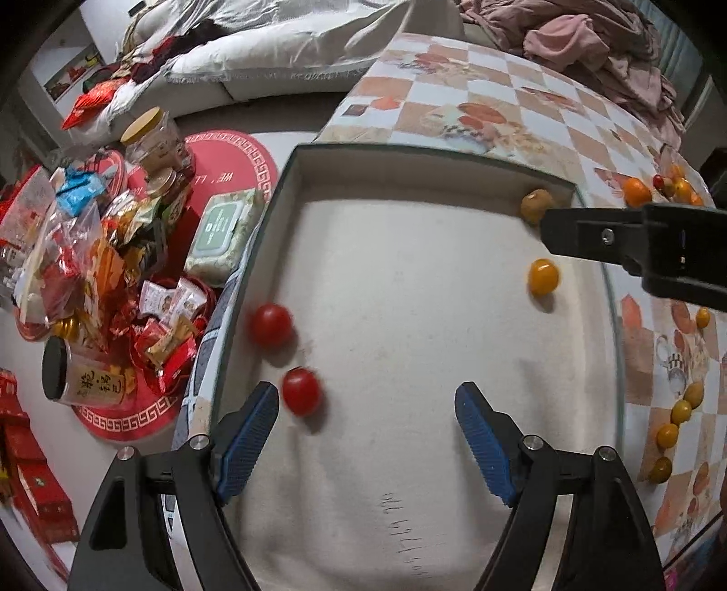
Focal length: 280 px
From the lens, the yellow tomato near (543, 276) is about 14.0 centimetres away.
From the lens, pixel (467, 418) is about 10.3 centimetres away.
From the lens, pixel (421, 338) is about 14.8 centimetres away.
